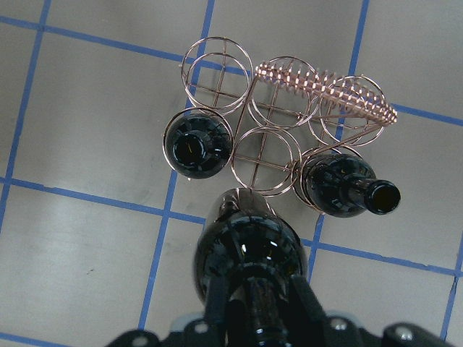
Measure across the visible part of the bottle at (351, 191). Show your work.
True size ≈ 6.5 cm
Endpoints: (351, 155), (351, 215)
Size in pixels = 215 - 155 = 60 px
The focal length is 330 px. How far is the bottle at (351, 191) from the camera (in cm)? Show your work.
Depth = focal length × true size / size in pixels = 330 × 6.5 / 60 = 35.8 cm
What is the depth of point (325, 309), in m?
0.527
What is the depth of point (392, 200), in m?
0.274
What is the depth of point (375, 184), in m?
0.275
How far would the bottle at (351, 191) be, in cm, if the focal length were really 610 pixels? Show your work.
Depth = focal length × true size / size in pixels = 610 × 6.5 / 60 = 66.1 cm
